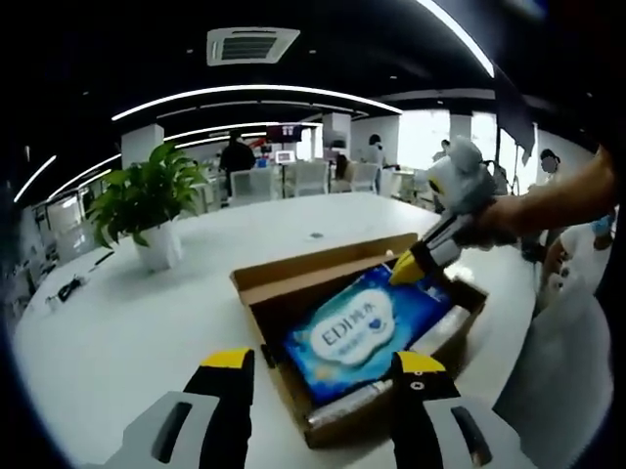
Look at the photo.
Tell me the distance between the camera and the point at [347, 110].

4.86 m

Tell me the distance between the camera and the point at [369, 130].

5.24 m

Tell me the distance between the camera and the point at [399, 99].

3.52 m

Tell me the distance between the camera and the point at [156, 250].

0.41 m

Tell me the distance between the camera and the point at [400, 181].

4.25 m

